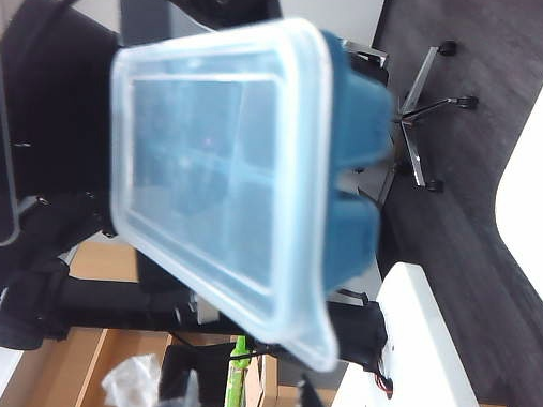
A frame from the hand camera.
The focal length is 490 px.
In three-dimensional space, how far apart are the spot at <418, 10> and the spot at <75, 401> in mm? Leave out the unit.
3114
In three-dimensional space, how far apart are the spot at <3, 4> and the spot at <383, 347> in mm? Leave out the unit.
3601
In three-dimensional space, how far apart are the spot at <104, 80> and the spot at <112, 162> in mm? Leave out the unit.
37
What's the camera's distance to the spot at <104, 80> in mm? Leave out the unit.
197
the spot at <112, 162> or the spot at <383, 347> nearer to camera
spot at <112, 162>
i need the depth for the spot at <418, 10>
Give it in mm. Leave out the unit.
2760
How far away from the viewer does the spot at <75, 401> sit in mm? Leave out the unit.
3085
